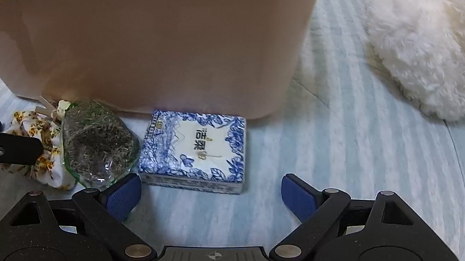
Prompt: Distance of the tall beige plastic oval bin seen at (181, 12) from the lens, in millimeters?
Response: Depth: 105 millimeters.

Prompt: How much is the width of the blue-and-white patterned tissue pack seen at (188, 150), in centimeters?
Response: roughly 6.2 centimeters

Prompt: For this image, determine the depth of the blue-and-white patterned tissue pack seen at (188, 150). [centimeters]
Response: Close to 14.9 centimeters.

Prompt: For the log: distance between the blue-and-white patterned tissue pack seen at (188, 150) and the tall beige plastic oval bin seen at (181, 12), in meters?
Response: Roughly 0.079 meters in a straight line.

